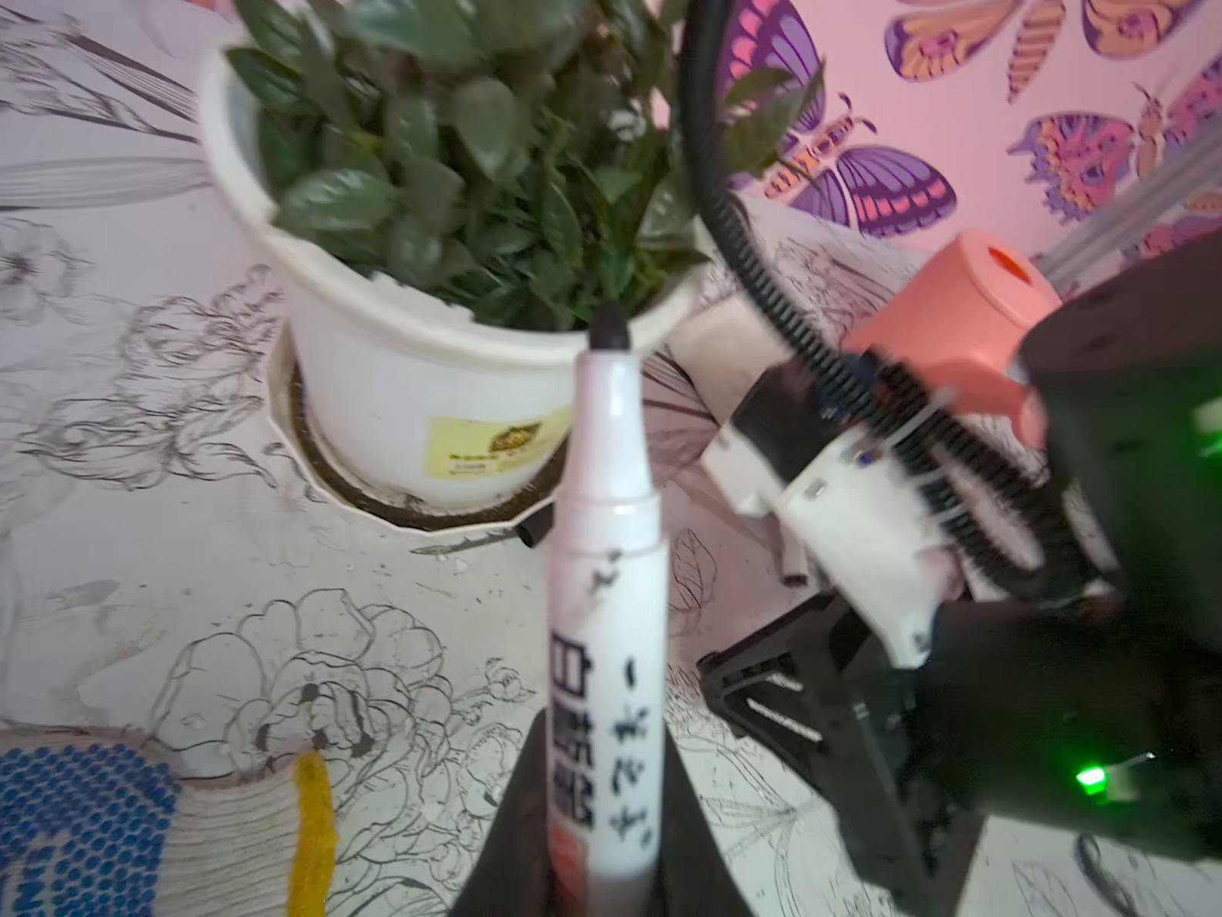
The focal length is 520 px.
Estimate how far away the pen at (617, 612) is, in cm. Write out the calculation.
Physical size ~ 1.2 cm
Edges: (549, 612), (666, 612)
Size in pixels = 666 - 549 = 117 px
Distance from the camera = focal length * physical size / size in pixels = 520 * 1.2 / 117 = 5.3 cm
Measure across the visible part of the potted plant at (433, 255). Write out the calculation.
Physical size ~ 12.7 cm
Edges: (269, 255), (702, 255)
Size in pixels = 702 - 269 = 433 px
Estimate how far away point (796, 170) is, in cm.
53.1
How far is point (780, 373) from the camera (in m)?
0.17
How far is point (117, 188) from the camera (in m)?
0.28
